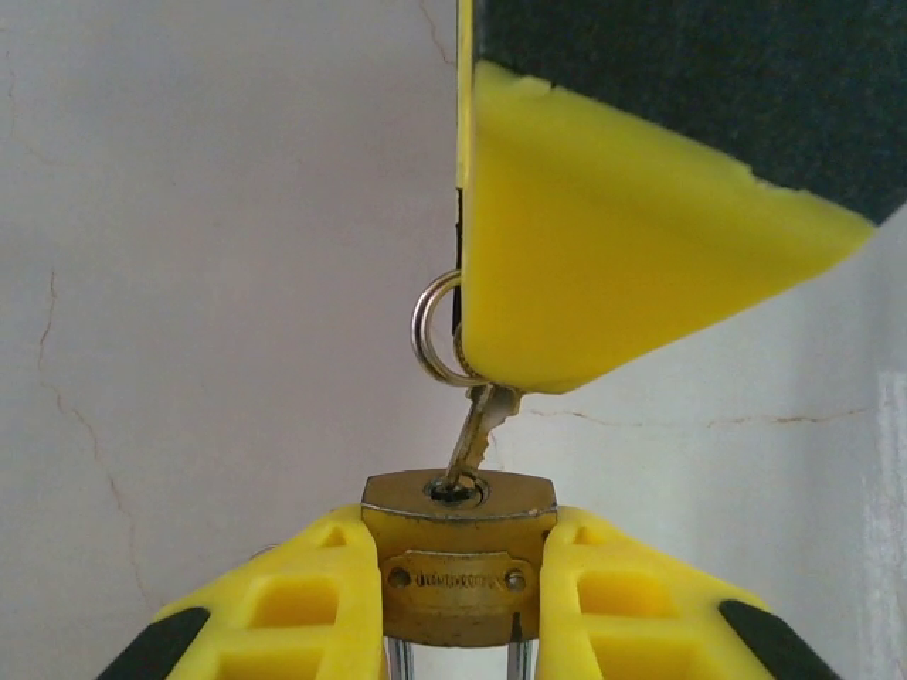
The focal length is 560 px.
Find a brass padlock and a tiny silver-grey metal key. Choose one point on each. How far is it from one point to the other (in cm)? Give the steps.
Brass padlock: pixel (458, 558), depth ≈ 8.1 cm
Tiny silver-grey metal key: pixel (496, 403), depth ≈ 8.2 cm
Gap in the image plane ≈ 2.3 cm
Depth gap = 8.2 - 8.1 = 0.1 cm
Distance = √(gap in the image plane² + depth gap²) = √(2.3² + 0.1²) = 2.3 cm
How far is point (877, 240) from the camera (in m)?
0.21
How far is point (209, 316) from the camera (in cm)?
27.1
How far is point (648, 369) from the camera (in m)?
0.22
